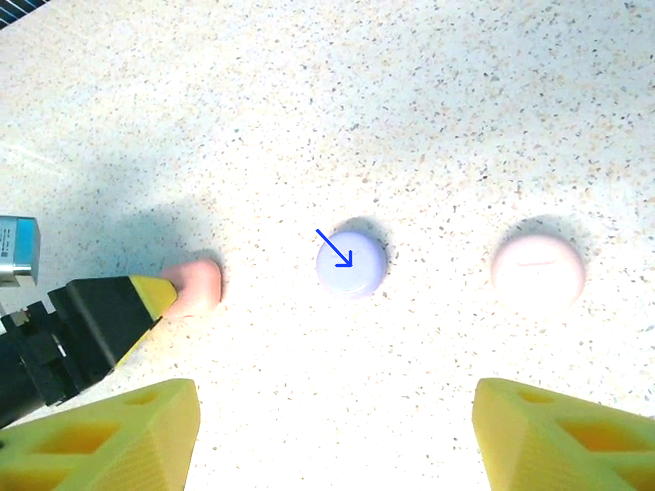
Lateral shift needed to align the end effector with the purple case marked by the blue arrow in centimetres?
Right: 1.2cm.
